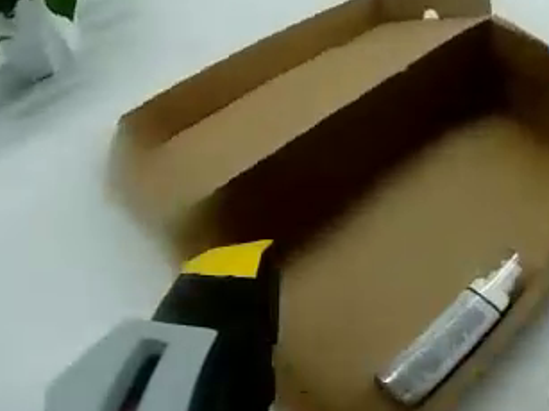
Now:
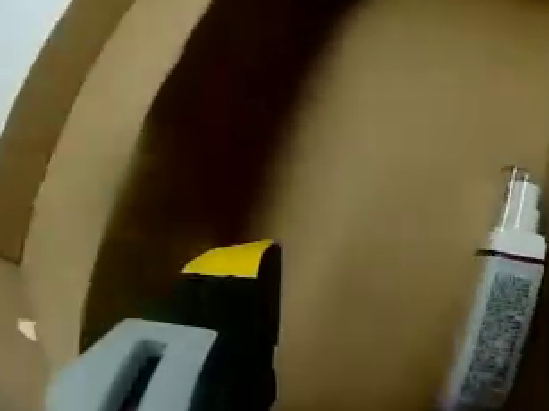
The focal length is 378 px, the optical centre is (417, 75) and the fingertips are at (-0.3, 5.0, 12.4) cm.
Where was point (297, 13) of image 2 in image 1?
[421, 114]
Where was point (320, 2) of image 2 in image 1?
[436, 114]
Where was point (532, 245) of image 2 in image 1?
[499, 299]
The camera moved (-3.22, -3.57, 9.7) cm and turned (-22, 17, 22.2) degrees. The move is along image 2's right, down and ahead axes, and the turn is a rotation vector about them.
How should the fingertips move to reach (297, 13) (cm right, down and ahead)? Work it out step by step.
Same point in image 1: (421, 114)
Lens distortion: too large to triangulate
Depth ≈ 17.9 cm
Right of the camera ≈ -6.0 cm
Down from the camera ≈ -3.1 cm
From the fingertips = (right, down, depth) - fingertips = (-6.0, -3.1, 17.9) - (-0.3, 5.0, 12.4) = (-5.7, -8.1, 5.5) cm
Would closing now pinch that exact spot? no
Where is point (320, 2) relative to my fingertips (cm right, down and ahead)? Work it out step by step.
Same point in image 1: (436, 114)
Lens distortion: too large to triangulate
Depth ≈ 20.0 cm
Right of the camera ≈ -5.3 cm
Down from the camera ≈ -4.0 cm
From the fingertips = (right, down, depth) - fingertips = (-5.3, -4.0, 20.0) - (-0.3, 5.0, 12.4) = (-5.0, -9.0, 7.6) cm
Would closing now pinch that exact spot? no
